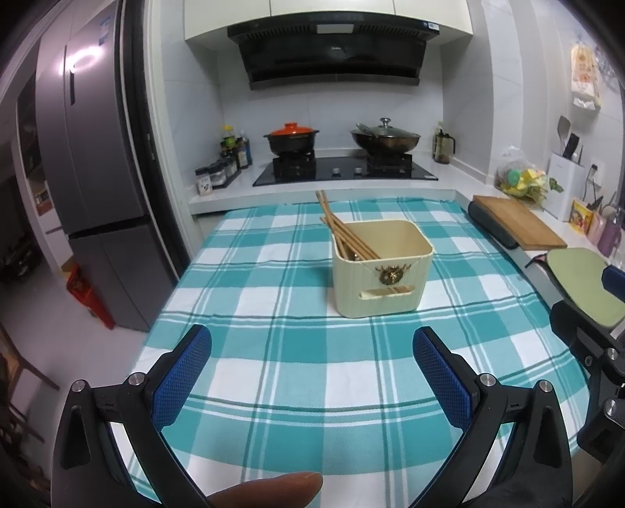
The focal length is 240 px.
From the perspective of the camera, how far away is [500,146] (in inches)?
27.65

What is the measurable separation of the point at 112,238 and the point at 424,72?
1.845m

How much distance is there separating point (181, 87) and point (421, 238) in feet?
3.273

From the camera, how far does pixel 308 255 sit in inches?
22.70

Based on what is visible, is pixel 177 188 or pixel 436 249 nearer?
pixel 436 249

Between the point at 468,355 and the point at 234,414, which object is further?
the point at 468,355

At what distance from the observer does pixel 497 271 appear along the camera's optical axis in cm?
45.9

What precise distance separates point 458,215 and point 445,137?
2.059 feet

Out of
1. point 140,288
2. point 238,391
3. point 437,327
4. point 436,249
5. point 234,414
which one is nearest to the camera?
point 234,414

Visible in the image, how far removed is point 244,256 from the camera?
0.595m

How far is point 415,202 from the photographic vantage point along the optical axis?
785 mm

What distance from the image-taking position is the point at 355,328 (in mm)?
390

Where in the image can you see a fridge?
(90,163)

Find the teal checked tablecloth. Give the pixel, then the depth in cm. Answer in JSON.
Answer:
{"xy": [274, 344], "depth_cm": 37.8}

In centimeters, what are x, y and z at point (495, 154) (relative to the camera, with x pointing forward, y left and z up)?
(72.8, -78.4, 44.2)

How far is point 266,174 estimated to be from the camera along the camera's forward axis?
100.1 cm

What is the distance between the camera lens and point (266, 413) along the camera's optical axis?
0.911ft

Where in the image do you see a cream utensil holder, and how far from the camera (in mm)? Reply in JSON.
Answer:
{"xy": [381, 269], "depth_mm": 347}

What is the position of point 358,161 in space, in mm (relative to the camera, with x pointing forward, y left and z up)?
(1115, -236, 484)

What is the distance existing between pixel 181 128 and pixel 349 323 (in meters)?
0.897
